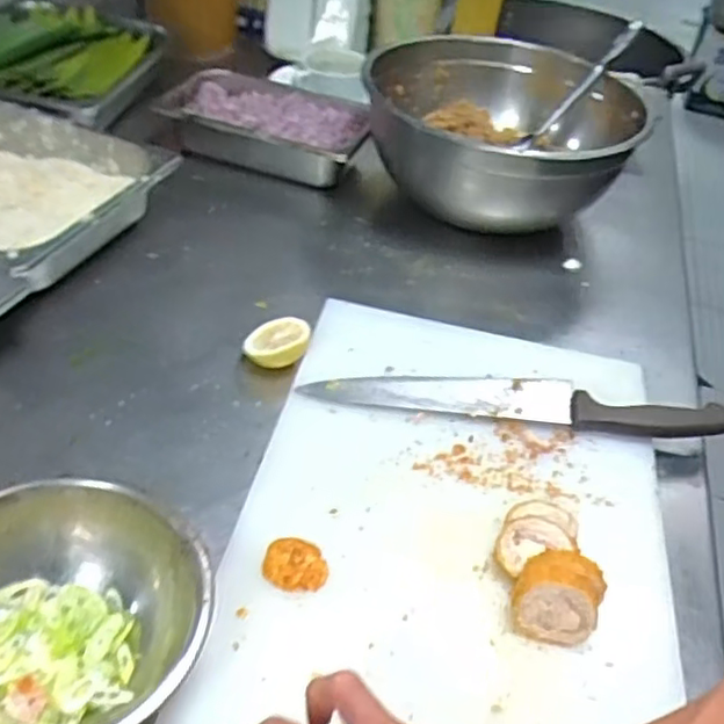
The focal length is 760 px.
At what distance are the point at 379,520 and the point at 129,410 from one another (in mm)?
229

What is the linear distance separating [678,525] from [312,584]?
0.991ft

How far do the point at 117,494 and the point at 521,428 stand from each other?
32.9 centimetres

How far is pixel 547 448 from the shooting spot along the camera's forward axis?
622 millimetres

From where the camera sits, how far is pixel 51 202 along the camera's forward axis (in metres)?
0.816

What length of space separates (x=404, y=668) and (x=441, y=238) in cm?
54.4

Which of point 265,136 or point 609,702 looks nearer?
point 609,702

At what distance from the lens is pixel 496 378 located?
675 mm

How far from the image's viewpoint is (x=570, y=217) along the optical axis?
87.4 centimetres

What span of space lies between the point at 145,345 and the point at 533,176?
0.420 metres

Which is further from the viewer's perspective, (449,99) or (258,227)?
(449,99)

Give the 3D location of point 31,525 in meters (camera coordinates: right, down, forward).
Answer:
(-0.205, 0.101, 0.469)

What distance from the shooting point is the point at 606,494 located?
596 mm

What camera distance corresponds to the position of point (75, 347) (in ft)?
2.266

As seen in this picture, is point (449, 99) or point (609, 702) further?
point (449, 99)

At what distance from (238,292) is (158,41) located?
2.043ft

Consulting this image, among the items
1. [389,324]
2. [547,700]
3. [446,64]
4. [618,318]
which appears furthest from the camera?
[446,64]

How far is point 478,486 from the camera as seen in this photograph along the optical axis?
1.918ft

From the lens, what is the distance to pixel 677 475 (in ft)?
2.138

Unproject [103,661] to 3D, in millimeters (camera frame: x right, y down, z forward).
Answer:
(-157, 182, 460)

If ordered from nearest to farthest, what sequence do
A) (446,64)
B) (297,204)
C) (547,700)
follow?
(547,700)
(297,204)
(446,64)

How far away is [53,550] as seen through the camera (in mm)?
477

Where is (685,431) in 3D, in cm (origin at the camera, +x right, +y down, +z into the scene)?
(27.4, 5.9, 64.2)
